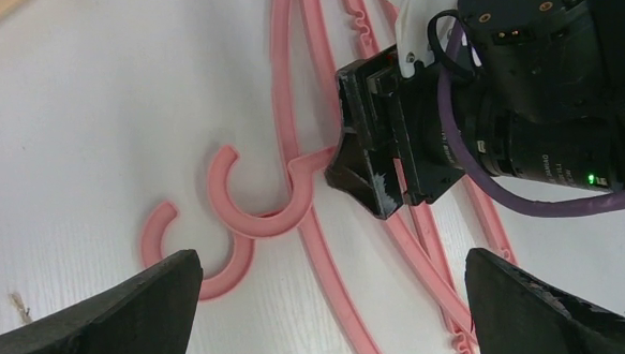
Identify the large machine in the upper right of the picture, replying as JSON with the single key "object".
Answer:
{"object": "robot arm with gripper"}
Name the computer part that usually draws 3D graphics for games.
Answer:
the graphics card (GPU)
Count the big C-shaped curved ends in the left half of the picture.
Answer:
two
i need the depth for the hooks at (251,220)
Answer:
Roughly 33.2 centimetres.
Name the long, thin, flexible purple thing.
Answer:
a cable
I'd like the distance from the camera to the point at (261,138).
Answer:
36.1 centimetres, roughly.
